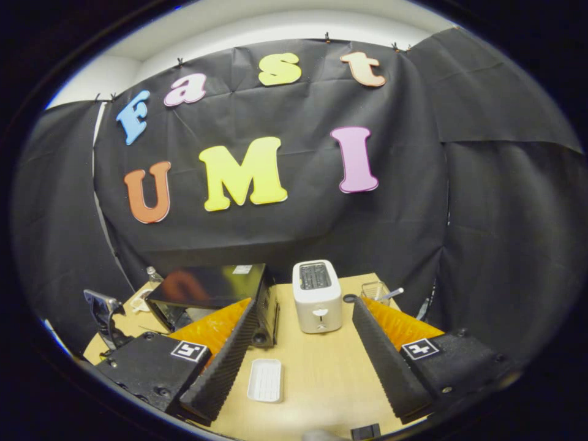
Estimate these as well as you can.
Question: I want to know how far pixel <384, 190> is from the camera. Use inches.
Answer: Roughly 29 inches

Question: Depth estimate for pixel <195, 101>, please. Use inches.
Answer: Roughly 26 inches

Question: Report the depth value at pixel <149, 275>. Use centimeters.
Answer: Roughly 53 centimeters

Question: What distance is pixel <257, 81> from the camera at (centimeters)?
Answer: Roughly 65 centimeters

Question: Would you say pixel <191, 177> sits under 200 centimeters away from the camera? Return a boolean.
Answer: True

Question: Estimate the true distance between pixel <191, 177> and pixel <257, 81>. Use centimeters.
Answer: Roughly 57 centimeters

